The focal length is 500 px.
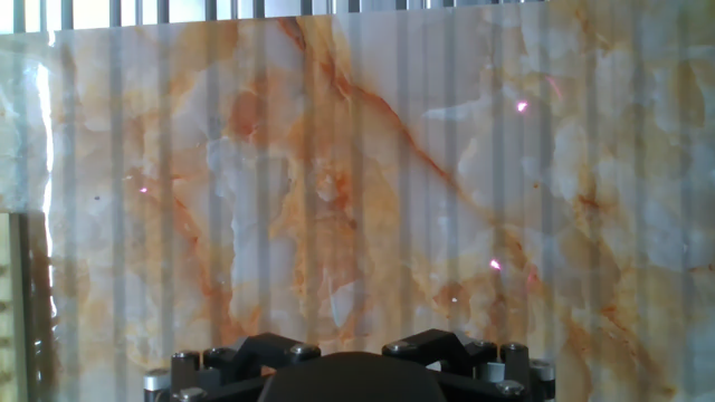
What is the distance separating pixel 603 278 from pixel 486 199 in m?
0.119

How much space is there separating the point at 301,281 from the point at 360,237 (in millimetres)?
62

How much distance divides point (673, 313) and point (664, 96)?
18.3 cm

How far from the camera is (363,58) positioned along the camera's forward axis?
16.75 inches

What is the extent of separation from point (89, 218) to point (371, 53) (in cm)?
27.2

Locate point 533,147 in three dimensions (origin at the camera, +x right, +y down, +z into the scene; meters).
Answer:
(0.146, -0.041, 0.427)

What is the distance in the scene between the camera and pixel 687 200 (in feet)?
1.406

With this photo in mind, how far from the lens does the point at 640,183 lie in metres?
0.428

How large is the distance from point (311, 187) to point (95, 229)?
0.596 ft

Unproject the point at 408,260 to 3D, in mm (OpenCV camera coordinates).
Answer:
(40, 54, 425)

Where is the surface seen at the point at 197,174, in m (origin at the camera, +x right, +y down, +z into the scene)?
(-0.137, -0.018, 0.423)

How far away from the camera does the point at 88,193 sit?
42.1cm

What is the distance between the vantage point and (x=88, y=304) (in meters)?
0.421

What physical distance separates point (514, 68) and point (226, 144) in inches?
9.88

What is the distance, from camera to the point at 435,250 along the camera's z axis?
0.426 meters

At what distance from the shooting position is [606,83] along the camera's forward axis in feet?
1.406

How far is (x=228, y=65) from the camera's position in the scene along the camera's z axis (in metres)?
0.424

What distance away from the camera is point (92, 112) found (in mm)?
422
